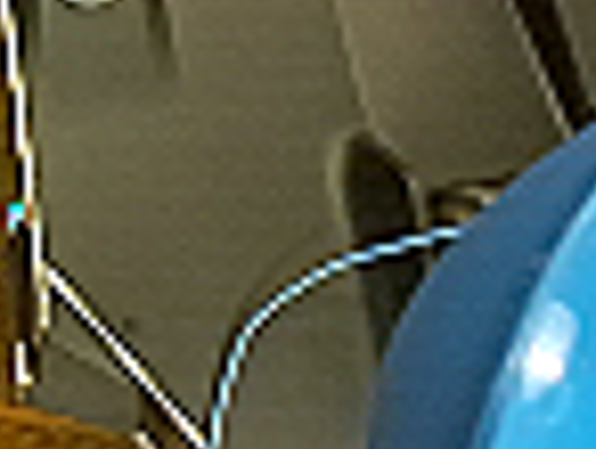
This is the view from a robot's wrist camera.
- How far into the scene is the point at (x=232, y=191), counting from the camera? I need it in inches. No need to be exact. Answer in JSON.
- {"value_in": 17}
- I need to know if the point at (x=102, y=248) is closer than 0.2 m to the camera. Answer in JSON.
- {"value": false}
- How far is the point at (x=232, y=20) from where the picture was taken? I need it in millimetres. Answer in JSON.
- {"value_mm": 473}
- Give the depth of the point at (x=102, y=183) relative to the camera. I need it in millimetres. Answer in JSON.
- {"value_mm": 418}
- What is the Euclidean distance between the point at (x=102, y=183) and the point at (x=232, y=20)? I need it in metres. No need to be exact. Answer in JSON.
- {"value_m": 0.14}
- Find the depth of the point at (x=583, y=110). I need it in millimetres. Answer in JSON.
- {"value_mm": 579}
